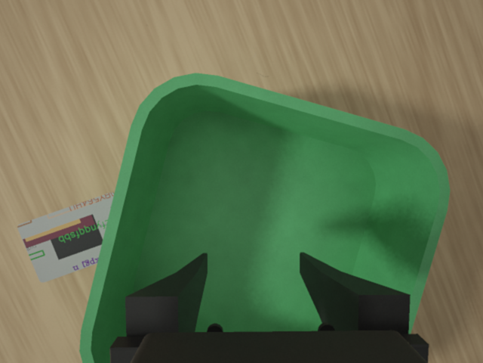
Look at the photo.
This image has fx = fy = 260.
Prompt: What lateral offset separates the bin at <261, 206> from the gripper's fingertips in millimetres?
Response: 11mm right.

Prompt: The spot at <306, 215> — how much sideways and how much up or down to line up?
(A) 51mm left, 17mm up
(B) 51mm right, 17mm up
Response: B

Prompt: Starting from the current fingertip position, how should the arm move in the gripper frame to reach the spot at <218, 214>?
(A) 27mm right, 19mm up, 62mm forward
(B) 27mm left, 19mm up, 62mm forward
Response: B

